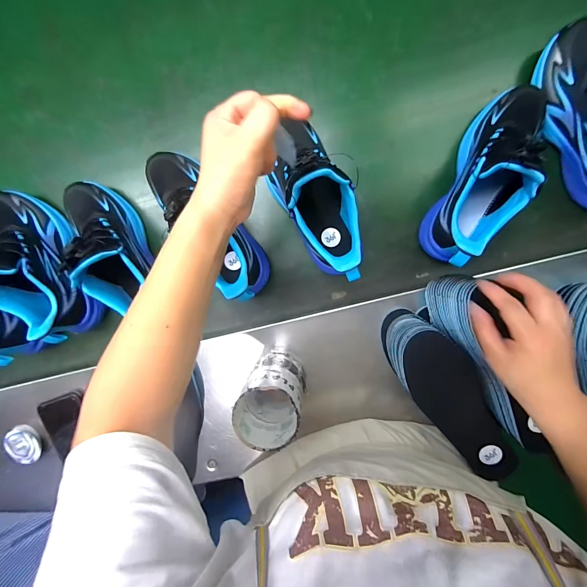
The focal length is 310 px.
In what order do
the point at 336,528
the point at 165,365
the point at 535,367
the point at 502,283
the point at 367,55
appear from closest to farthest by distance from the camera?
the point at 336,528
the point at 165,365
the point at 535,367
the point at 502,283
the point at 367,55

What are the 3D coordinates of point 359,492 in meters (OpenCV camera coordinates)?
(0.048, 0.145, 0.223)

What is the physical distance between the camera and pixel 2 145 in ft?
1.593

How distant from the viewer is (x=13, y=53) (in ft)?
1.543

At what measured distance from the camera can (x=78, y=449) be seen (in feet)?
0.698

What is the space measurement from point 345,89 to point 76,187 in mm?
409

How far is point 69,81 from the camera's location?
1.513 ft

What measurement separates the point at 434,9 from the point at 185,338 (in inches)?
21.24

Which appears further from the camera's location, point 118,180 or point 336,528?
point 118,180

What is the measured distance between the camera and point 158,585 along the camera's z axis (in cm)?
17.1

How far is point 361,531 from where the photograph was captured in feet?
0.673

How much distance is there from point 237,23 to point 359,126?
0.224 meters

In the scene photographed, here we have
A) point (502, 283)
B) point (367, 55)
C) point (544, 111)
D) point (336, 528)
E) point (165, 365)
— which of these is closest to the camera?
point (336, 528)

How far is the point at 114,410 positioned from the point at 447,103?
0.547 meters

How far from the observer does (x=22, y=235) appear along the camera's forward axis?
432 mm

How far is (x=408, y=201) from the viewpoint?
45.5 cm

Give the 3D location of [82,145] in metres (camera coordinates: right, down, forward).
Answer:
(-0.325, -0.228, 0.474)

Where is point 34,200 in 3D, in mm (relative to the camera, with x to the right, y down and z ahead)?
(-391, -140, 463)

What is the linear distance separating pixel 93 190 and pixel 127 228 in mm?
73

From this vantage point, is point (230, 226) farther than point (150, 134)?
No

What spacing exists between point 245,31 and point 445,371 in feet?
1.753

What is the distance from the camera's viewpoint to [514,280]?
0.298m

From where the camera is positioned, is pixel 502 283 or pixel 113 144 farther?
pixel 113 144
